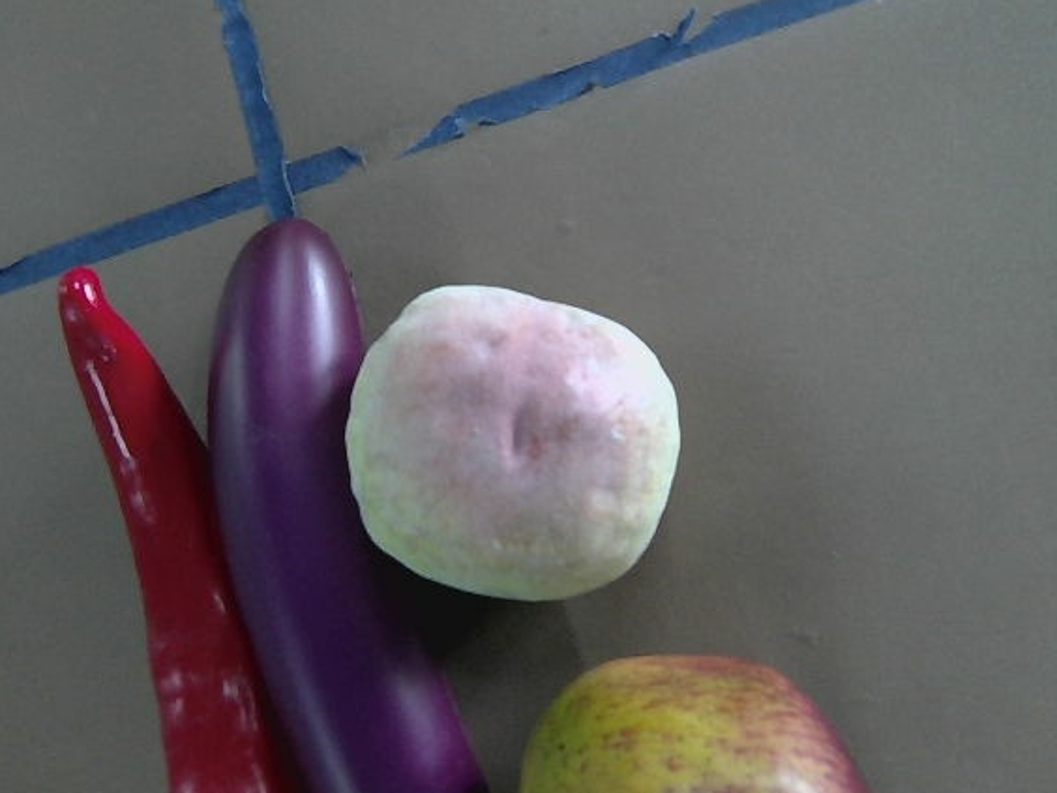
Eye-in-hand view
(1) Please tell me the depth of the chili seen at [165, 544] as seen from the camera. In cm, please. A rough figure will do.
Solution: 23 centimetres
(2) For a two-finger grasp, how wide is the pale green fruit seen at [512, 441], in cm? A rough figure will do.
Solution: 7 centimetres
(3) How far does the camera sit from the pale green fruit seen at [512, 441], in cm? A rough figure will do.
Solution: 18 centimetres
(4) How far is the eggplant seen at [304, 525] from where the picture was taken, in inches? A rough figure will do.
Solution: 8 inches
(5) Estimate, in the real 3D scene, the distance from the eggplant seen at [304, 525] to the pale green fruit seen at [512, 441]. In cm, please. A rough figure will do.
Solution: 6 centimetres
